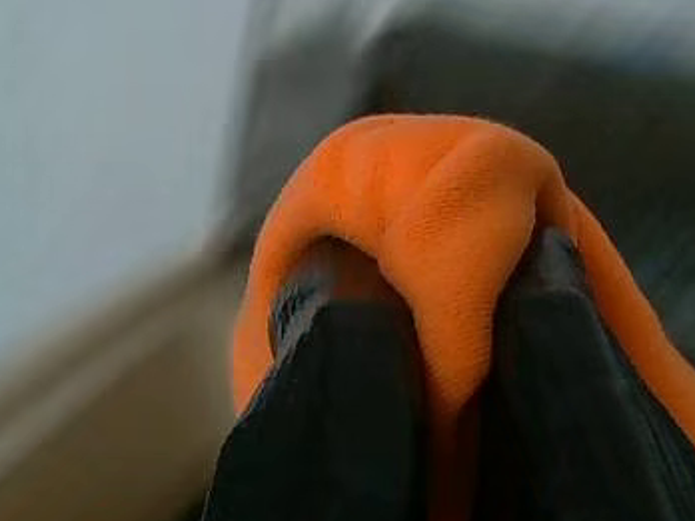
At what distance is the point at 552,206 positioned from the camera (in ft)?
0.281

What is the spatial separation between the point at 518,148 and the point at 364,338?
0.090 feet

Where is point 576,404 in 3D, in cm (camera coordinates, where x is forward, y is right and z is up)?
(6.3, 1.8, -1.1)

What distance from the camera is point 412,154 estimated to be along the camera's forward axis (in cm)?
8.3

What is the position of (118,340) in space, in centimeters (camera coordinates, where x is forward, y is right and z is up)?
(34.3, -9.5, -3.3)

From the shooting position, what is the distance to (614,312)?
3.69 inches

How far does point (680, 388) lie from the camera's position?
0.093 metres

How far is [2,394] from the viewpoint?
0.289 meters

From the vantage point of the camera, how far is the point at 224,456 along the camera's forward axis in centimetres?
6.3

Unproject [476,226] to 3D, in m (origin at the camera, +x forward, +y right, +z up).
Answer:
(0.074, 0.012, 0.003)

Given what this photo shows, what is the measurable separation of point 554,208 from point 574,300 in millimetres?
19

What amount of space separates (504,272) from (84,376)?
0.886ft

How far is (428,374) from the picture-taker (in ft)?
0.233

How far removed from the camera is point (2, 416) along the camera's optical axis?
10.97 inches

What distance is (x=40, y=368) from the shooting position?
0.309 meters
